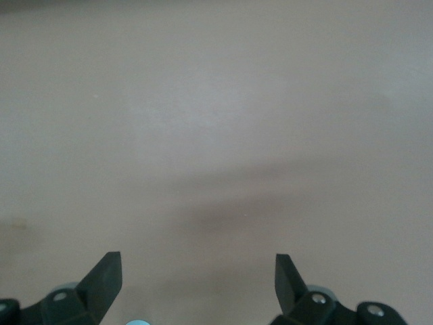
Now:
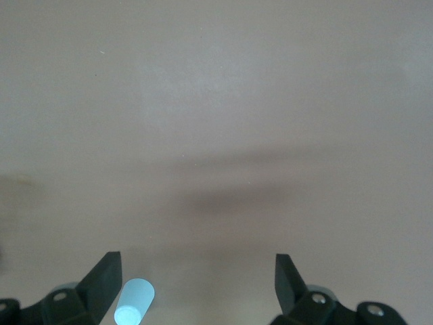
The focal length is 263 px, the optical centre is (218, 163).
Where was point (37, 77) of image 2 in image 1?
[33, 122]
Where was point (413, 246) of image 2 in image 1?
[416, 270]
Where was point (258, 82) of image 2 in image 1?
[247, 116]
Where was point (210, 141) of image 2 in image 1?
[204, 175]
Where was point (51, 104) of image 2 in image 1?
[46, 148]
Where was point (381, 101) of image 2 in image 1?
[368, 127]
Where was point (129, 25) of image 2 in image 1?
[121, 69]
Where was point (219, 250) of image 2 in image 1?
[219, 285]
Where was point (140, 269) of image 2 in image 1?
[139, 310]
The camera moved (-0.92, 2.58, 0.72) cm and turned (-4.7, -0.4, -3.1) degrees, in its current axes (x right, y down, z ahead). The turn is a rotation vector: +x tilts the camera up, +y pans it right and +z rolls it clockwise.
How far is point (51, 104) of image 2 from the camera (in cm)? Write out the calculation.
Match in image 1: (46, 148)
Lens distortion: small
Without the rotation = (46, 148) rotated by (4.7, 0.4, 3.1) degrees = (49, 117)
Disparity in y = 117 - 104 = 13 px
Pixels from centre = 117 - 163 = -46 px
Depth = (focal length × move down - pixels from centre × move ahead) / disparity = (263 × 2.58 - (-46) × 0.72) / 13 = (678.54 - (-33.12)) / 13 = 711.66 / 13 = 54.7 cm
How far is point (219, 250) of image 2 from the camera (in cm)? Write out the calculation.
Match in image 1: (219, 285)
Lens distortion: small
Without the rotation = (219, 285) rotated by (4.7, 0.4, 3.1) degrees = (215, 260)
Disparity in y = 260 - 250 = 10 px
Pixels from centre = 260 - 163 = 97 px
Depth = (focal length × move down - pixels from centre × move ahead) / disparity = (263 × 2.58 - 97 × 0.72) / 10 = (678.54 - 69.84) / 10 = 608.7 / 10 = 60.9 cm
